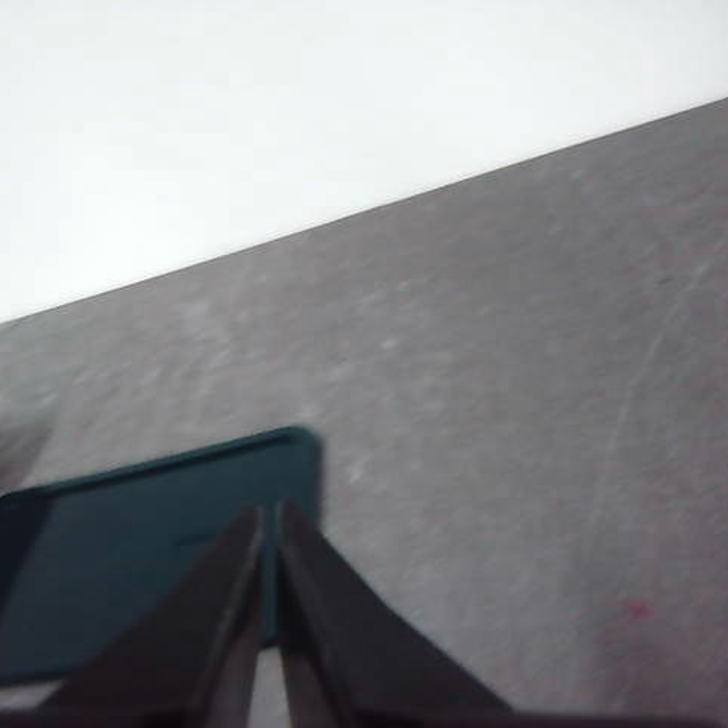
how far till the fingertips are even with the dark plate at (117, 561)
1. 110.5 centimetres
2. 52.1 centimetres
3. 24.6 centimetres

3. 24.6 centimetres

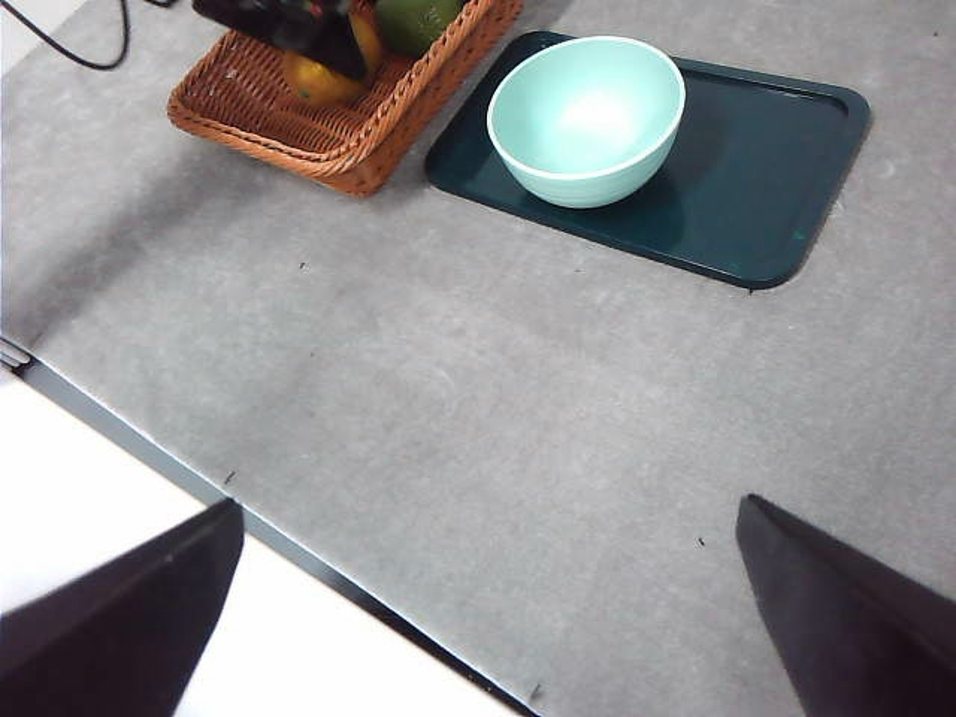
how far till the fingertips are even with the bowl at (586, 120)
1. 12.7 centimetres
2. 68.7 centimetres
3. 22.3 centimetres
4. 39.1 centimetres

4. 39.1 centimetres

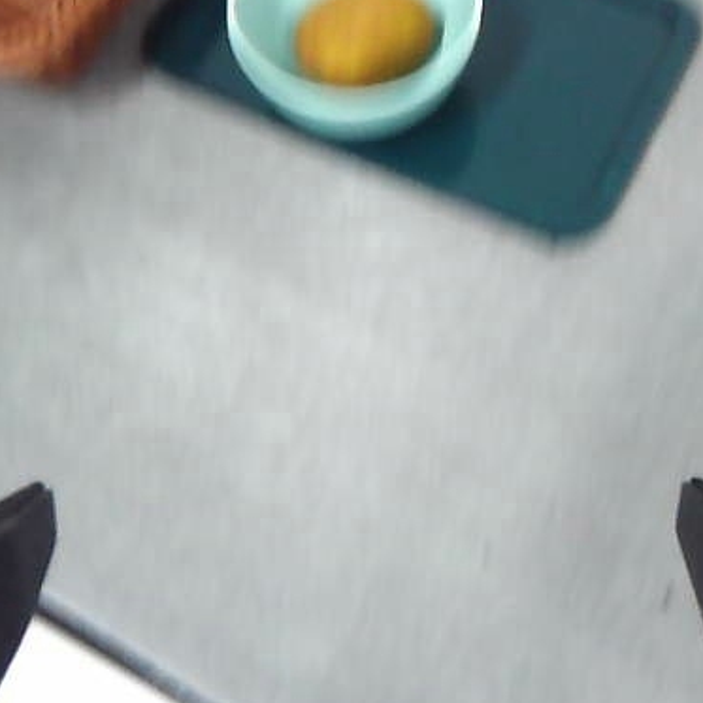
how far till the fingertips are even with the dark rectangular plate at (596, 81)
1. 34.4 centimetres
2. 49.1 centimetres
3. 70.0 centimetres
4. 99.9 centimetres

1. 34.4 centimetres

